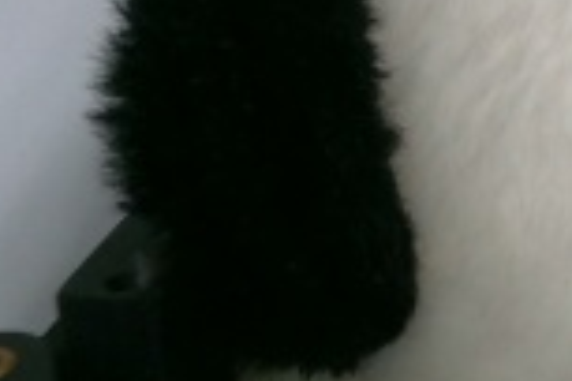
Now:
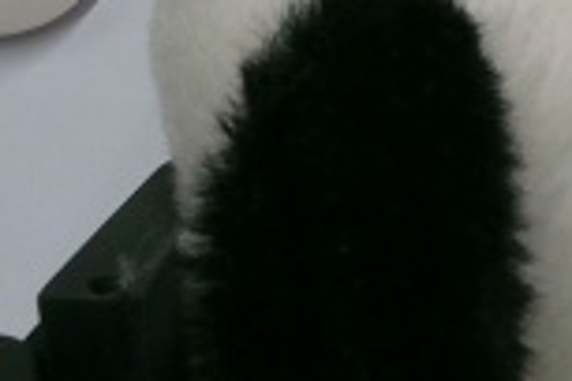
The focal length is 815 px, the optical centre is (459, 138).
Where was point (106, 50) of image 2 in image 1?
out of view
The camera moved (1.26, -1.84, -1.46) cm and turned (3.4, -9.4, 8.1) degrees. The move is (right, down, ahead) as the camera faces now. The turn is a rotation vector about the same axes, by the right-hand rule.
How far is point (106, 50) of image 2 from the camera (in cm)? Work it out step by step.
In image 1: out of view, so can't triangulate
Depth ≈ 26.0 cm
